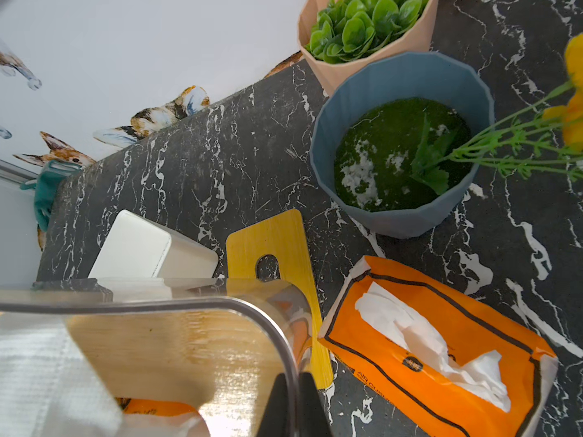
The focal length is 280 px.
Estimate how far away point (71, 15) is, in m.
0.41
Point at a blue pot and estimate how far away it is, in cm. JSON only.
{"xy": [428, 75], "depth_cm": 23.9}
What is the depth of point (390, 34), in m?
0.24
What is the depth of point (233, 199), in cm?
44.2
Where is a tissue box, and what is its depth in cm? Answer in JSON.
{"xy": [486, 435], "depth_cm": 18.3}
